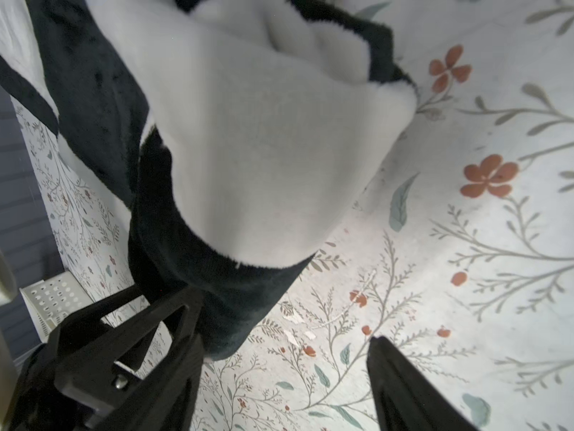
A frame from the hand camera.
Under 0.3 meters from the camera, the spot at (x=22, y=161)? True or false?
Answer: false
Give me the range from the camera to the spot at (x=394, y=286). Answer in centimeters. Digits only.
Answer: 15.0
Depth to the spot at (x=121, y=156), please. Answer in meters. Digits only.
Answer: 0.205
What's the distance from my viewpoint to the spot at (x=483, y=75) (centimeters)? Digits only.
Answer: 9.6
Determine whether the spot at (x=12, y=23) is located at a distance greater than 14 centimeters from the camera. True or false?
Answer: true
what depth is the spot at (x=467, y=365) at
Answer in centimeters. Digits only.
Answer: 14.3
